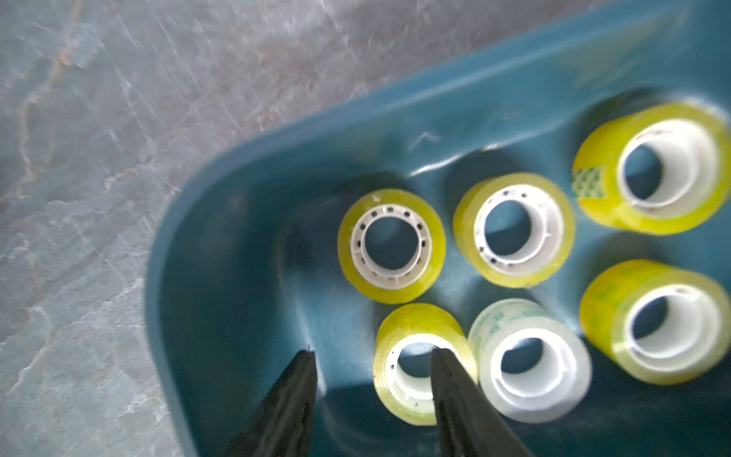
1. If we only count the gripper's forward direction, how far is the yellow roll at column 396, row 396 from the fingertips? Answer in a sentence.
In the gripper's forward direction, the gap from the tips to the yellow roll at column 396, row 396 measures 0.4 inches.
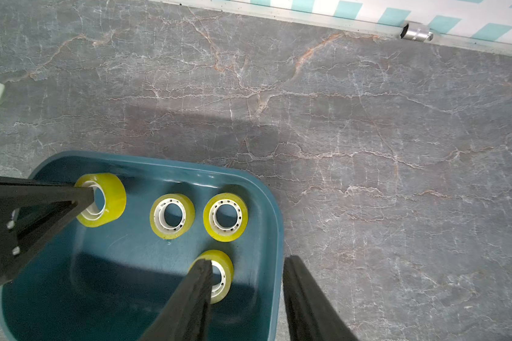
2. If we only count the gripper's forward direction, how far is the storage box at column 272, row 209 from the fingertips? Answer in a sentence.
In the gripper's forward direction, the gap from the tips to the storage box at column 272, row 209 measures 3.0 inches.
